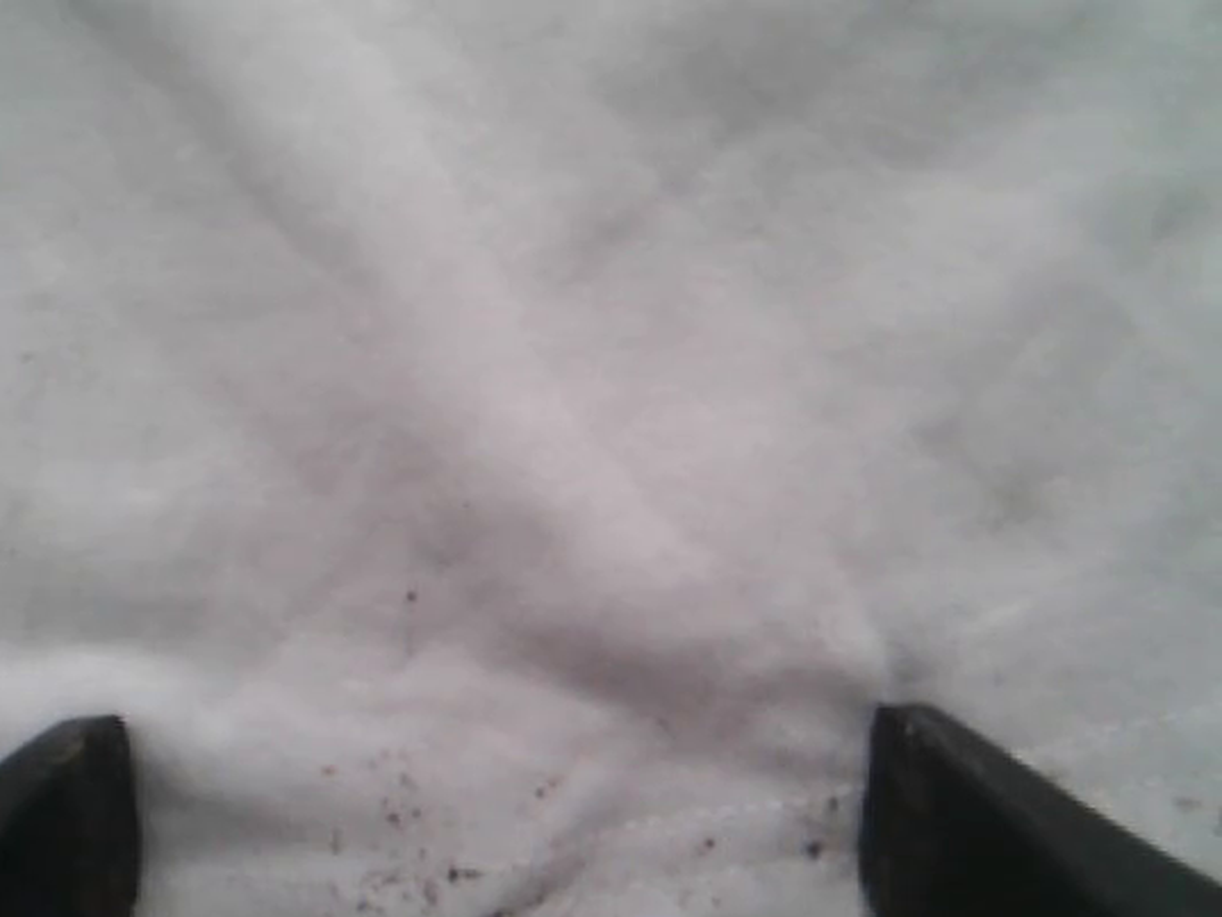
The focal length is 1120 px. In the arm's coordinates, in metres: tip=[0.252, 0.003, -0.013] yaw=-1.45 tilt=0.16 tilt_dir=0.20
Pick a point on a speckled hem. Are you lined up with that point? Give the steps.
Speckled hem: pixel (494, 852)
Where the gripper would land: (505, 789)
Gap right in the picture ~ -0.001 m
Gap up in the picture ~ -0.007 m
Picture right, in the arm's axes = (cos(yaw), sin(yaw)) = (cos(-1.45), sin(-1.45)) = (0.121, -0.993)
Picture up, in the arm's axes = (-sin(yaw), cos(yaw)) = (0.993, 0.121)
Move = gap right * picture right + gap up * picture up = -0.001 * (0.121, -0.993) + (-0.007) * (0.993, 0.121) = (-0.007, 0.000) m
New position = tip + move = (0.252, 0.003) + (-0.007, 0.000) = (0.245, 0.003) m
Distance to move = sqrt((-0.007)**2 + 0.000**2) = 0.007 m
Lined up (within 0.02 m)? 0.007 < 0.02, so yes
